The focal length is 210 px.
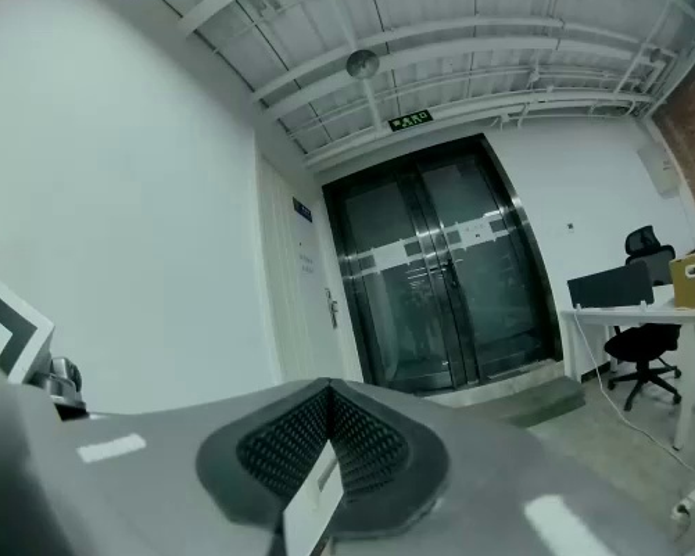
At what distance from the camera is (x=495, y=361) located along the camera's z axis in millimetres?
1679

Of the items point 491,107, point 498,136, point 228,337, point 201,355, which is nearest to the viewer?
point 201,355

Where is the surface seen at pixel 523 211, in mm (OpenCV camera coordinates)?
(1696, -633, 1628)

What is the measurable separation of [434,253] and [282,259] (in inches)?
57.84

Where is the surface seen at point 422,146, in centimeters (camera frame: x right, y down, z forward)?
(82.8, -143.7, 200.1)

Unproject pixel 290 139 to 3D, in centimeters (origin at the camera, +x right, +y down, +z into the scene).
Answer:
(-53.8, -133.6, 174.6)

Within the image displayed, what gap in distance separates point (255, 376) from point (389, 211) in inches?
77.94

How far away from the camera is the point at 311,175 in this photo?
2.08 meters

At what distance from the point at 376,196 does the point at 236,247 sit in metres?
1.79

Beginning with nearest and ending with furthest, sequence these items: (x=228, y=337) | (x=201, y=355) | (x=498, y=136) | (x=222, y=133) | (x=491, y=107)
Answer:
(x=201, y=355) < (x=228, y=337) < (x=222, y=133) < (x=491, y=107) < (x=498, y=136)

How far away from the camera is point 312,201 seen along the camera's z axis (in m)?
1.93

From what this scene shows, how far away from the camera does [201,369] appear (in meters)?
0.53

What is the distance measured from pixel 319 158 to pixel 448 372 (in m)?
2.43

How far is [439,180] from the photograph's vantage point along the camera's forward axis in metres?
2.02

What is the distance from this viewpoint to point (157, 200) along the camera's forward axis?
496 millimetres

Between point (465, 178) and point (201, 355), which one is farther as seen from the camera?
point (465, 178)

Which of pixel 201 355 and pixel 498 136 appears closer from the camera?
pixel 201 355

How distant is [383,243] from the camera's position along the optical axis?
2.15 metres

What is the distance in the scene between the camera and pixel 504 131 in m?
1.71

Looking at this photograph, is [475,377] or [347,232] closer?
[475,377]

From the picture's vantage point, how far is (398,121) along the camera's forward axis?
4.567ft

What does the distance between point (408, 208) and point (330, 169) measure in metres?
1.04

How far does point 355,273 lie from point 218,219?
1.59 m
